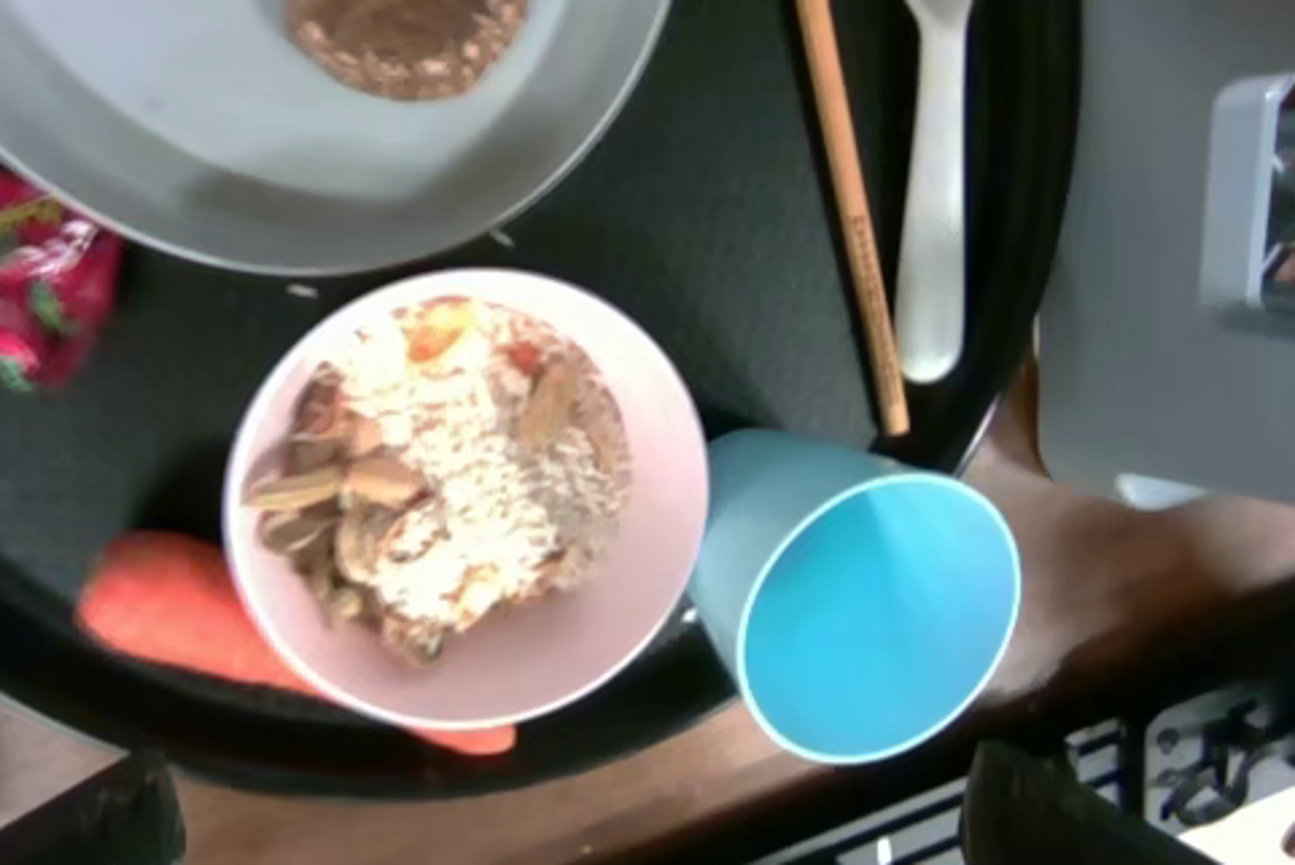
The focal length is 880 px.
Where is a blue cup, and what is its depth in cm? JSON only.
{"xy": [854, 583], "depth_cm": 26.5}
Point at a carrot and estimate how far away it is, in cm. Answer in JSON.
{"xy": [160, 602], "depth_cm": 21.8}
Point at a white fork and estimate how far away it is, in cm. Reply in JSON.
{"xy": [932, 238], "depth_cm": 26.6}
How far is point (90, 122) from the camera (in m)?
0.206
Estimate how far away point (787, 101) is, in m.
0.251
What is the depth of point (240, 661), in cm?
23.1
